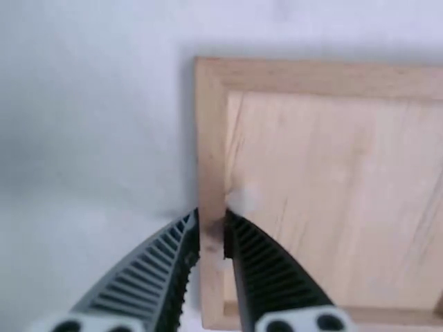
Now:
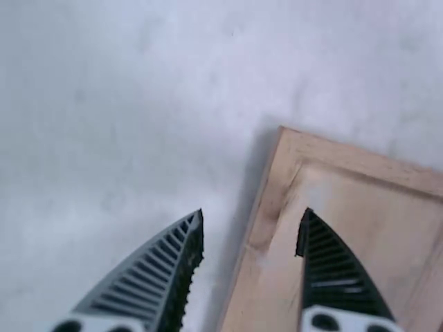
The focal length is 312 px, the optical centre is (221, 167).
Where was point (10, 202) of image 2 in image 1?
[139, 214]
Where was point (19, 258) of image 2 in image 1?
hidden
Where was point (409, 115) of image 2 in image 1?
out of view
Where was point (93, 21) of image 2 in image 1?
out of view
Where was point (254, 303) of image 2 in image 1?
[411, 270]
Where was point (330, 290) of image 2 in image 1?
on the gripper
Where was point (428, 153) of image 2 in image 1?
out of view
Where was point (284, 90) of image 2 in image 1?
out of view
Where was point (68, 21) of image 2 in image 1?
out of view
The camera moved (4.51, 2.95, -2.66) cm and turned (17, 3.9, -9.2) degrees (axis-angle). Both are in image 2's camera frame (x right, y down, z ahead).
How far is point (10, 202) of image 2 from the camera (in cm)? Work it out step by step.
Match in image 1: (139, 214)
Lens distortion: small
With the camera's turn undone = (139, 214) rotated by (-17, -3.9, 9.2) degrees = (92, 300)
Disparity in y = 300 - 202 = 98 px
Pixels from centre = 300 - 167 = 133 px
Depth = (focal length * move down - pixels from centre * move ahead) / disparity = (312 * 2.95 - 133 * (-2.66)) / 98 = (920.4 - (-353.78)) / 98 = 1274.18 / 98 = 13.0 cm
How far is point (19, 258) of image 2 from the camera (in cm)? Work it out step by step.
Match in image 1: hidden, so can't triangulate
Depth ~ 13.5 cm
